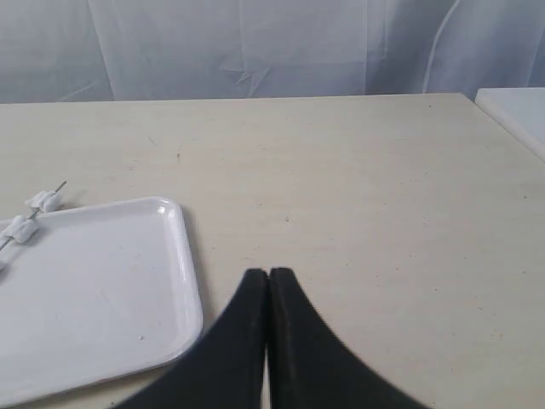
For the tool tip to get to the glossy white rectangular plastic tray seen at (100,302), move it 13.0 cm left, 12.7 cm down and 17.7 cm forward.
The forward offset of the bare metal skewer seen at (32,216) from the gripper's fingertips along the gripper's pointing direction is 27.0 cm.
With respect to the fingers, the bare metal skewer seen at (32,216) is located on the left.
